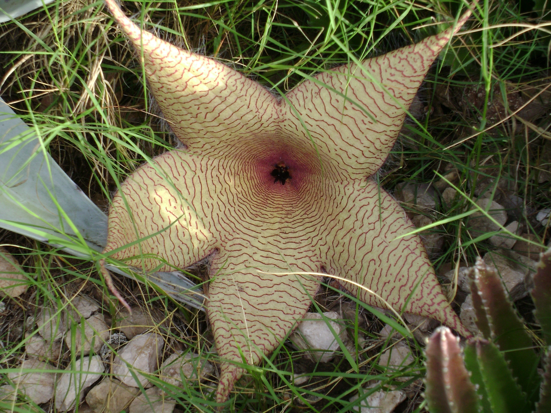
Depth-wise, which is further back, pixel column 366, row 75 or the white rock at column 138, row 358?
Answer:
The white rock at column 138, row 358, it's more distant.
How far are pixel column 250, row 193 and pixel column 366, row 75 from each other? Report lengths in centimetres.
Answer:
Close to 10.7 centimetres.
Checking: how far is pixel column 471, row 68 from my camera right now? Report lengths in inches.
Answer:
About 13.8 inches.
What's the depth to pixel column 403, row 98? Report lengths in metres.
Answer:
Approximately 0.280 metres.
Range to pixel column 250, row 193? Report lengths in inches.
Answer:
It's about 13.8 inches away.
